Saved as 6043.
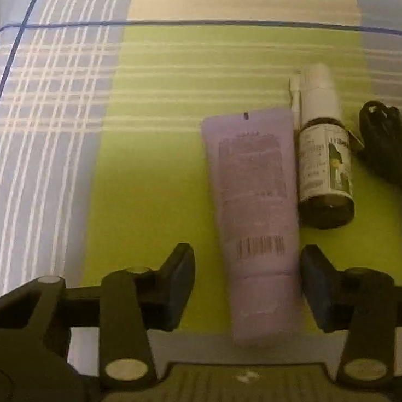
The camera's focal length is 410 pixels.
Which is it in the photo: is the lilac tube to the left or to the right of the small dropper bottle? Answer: Left
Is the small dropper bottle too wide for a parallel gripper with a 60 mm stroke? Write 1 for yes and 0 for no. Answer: 0
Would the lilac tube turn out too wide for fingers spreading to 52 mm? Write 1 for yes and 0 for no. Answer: 0
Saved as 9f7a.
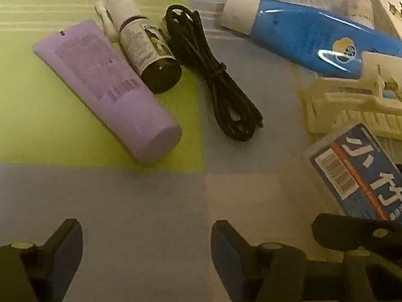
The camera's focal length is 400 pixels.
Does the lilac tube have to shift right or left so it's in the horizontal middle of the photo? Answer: Right
